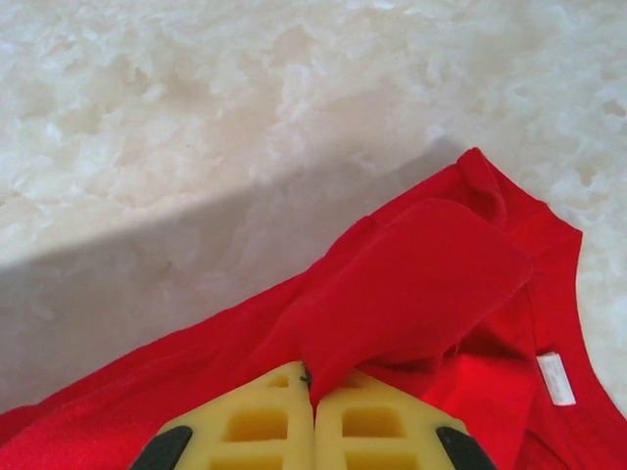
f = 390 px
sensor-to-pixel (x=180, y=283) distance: 0.24 metres.
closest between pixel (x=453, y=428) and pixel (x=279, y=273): Pixel (x=453, y=428).
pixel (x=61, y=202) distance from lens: 0.27 metres.
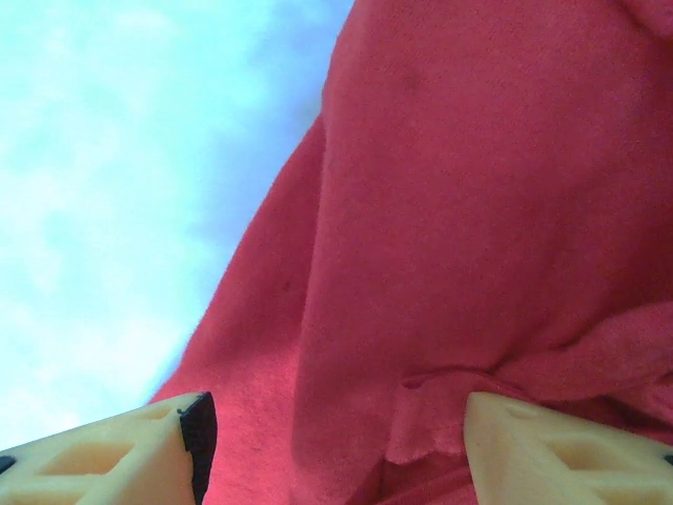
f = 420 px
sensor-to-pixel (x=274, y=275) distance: 0.11 metres.
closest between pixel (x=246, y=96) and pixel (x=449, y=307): Pixel (x=449, y=307).
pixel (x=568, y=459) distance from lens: 0.07 metres.
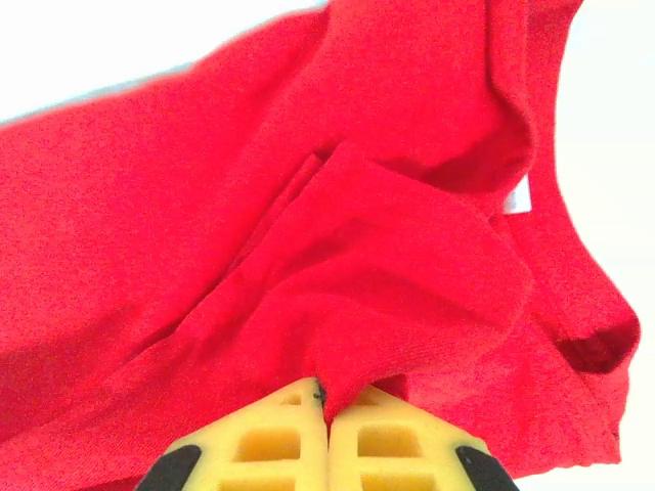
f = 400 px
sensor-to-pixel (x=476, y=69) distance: 0.16 metres.
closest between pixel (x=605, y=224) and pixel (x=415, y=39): Pixel (x=415, y=39).
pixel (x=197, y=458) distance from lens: 0.06 metres.
